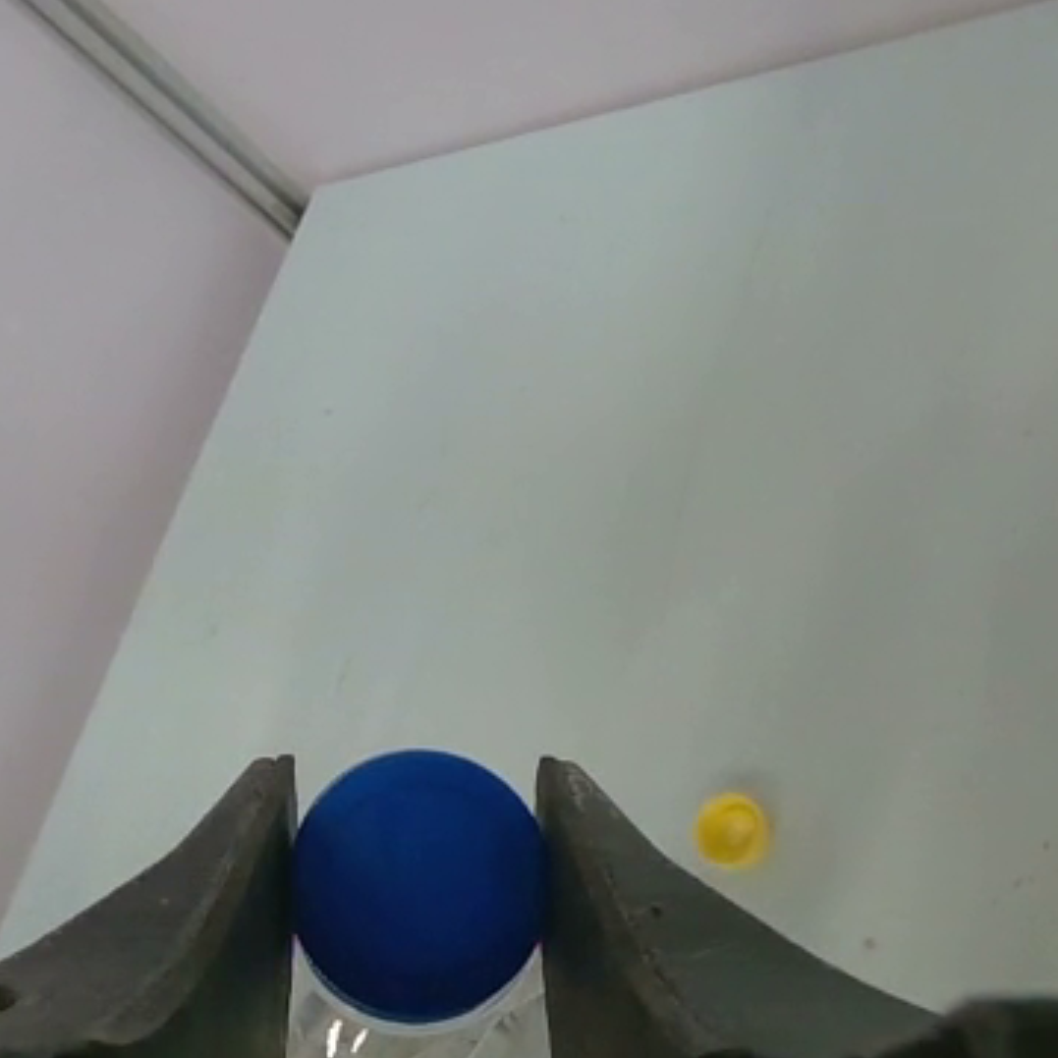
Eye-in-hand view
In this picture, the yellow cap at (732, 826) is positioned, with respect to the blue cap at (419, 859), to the right.
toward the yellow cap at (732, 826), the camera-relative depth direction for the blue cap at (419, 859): farther
